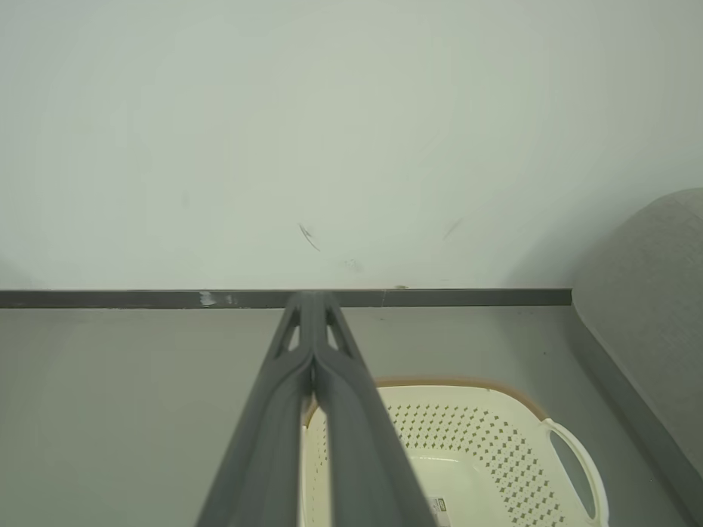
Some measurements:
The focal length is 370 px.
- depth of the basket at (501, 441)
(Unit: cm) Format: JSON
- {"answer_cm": 47.7}
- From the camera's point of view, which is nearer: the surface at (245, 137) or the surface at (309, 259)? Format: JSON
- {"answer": "surface at (245, 137)"}
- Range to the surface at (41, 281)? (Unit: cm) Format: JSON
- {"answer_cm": 64.4}
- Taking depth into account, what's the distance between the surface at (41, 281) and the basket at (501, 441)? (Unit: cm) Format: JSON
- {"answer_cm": 81.9}
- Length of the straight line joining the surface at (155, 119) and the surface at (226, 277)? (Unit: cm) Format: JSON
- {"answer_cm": 30.5}
